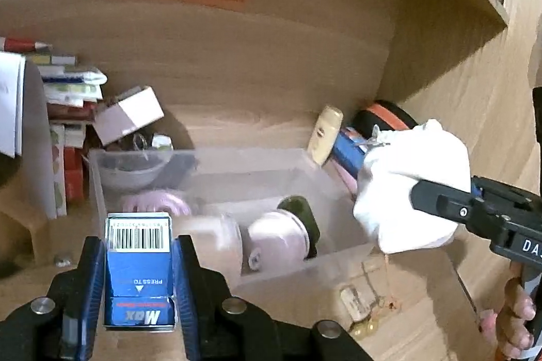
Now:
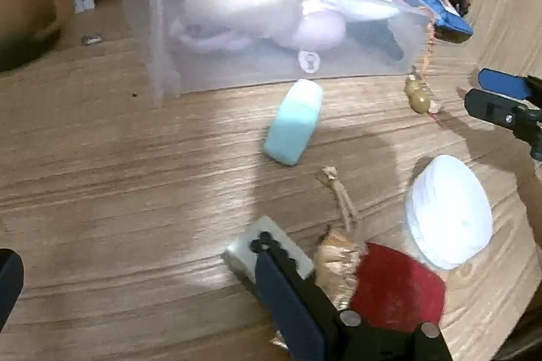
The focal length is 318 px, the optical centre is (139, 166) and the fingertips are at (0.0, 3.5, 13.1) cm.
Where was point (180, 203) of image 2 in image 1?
out of view
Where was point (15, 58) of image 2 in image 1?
out of view
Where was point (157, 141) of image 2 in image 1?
out of view
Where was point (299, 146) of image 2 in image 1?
out of view
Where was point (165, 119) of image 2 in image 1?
[120, 359]
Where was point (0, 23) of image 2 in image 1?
out of view
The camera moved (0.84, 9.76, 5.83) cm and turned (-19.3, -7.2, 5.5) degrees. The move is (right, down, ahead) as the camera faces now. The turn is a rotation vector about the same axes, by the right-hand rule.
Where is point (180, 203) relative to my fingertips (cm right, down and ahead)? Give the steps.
Match in image 1: out of view, so can't triangulate
Estimated depth ≈ 15.5 cm
Right of the camera = (x - centre x) × depth / focal length = (180 - 139) × 15.5 / 318 = 2.0 cm
Down from the camera = (y - centre y) × depth / focal length = (203 - 166) × 15.5 / 318 = 1.8 cm
From the fingertips = (right, down, depth) - fingertips = (2.0, 1.8, 15.5) - (0.0, 3.5, 13.1) = (2.0, -1.7, 2.4) cm
Would the fingertips close on that exact spot? no
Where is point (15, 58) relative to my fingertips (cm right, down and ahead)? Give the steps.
Match in image 1: out of view, so can't triangulate
Estimated depth ≈ 21.9 cm
Right of the camera ≈ -9.5 cm
Down from the camera ≈ -8.3 cm
From the fingertips = (right, down, depth) - fingertips = (-9.5, -8.3, 21.9) - (0.0, 3.5, 13.1) = (-9.5, -11.8, 8.8) cm
Would the fingertips close on that exact spot? no
